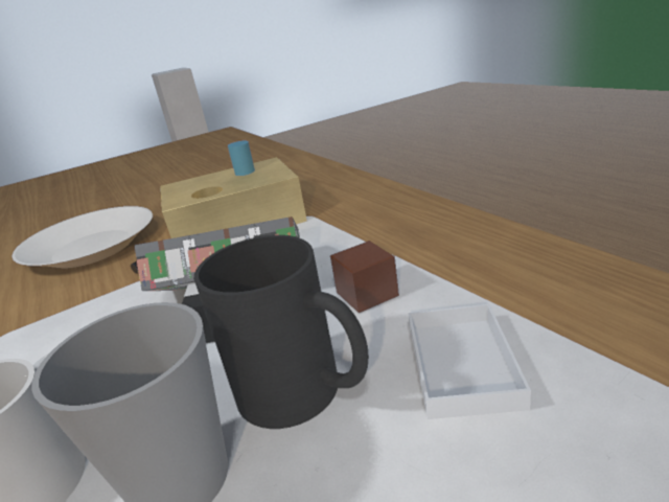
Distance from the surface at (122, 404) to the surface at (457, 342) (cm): 23.8
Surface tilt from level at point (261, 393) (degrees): 90
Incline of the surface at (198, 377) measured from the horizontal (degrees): 83
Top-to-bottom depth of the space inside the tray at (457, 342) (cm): 1.5
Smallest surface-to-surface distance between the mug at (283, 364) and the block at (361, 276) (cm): 6.0
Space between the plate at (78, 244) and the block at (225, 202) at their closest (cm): 2.3
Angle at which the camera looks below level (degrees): 27
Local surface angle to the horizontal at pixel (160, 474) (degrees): 83
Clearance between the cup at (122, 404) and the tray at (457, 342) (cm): 12.5
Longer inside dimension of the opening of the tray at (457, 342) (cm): 9.0
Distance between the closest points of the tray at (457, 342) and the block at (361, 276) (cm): 4.5
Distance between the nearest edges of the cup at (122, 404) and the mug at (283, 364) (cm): 1.1
